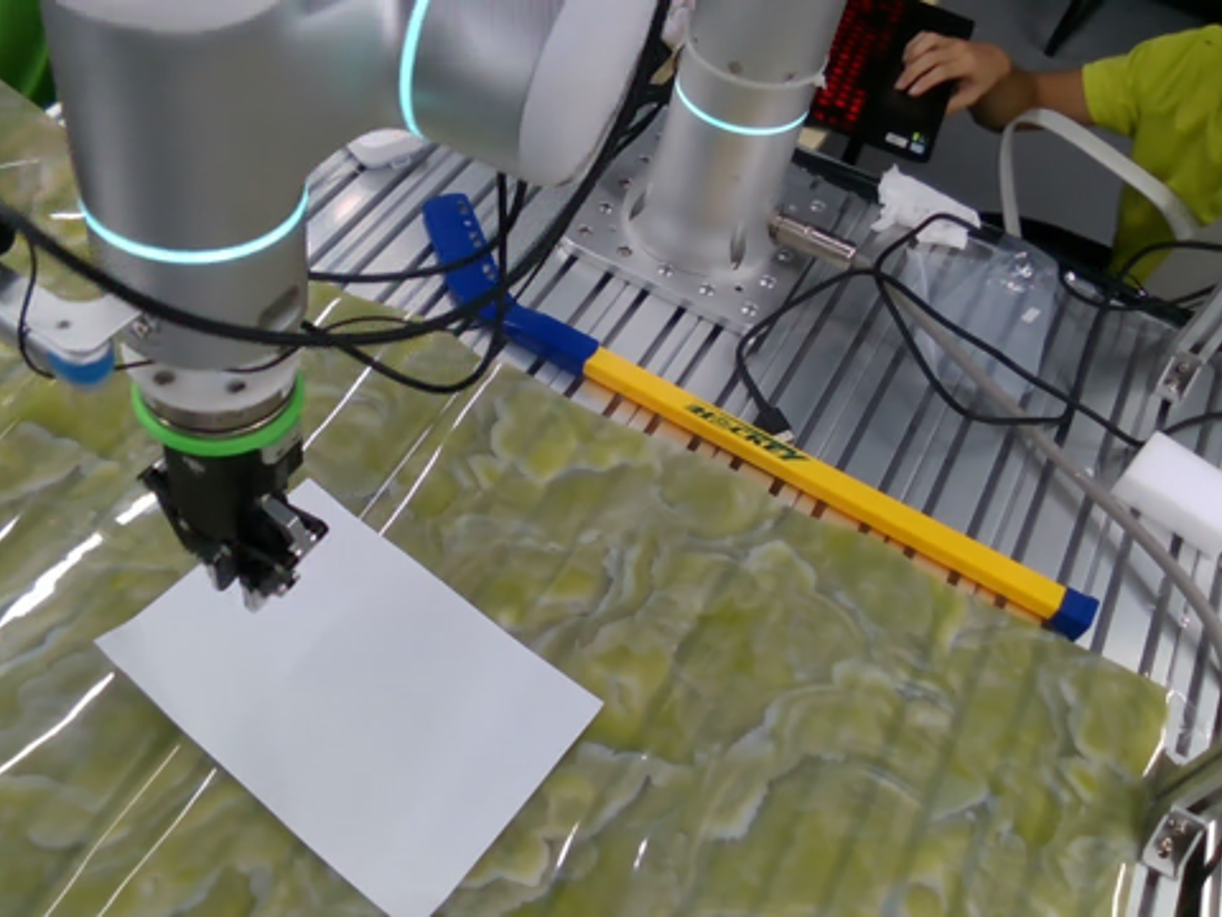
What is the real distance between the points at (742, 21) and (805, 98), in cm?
10.3
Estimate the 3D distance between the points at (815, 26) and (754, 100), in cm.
7.8
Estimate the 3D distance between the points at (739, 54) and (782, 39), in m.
0.037
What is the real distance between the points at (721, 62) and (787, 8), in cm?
7.3
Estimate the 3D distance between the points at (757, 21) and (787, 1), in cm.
2.9
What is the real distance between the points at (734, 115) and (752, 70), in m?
0.047
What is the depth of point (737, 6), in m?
0.939
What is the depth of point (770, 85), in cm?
97.7
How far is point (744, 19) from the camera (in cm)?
94.0
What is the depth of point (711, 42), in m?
0.973
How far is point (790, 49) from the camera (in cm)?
95.1
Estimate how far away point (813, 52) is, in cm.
96.2
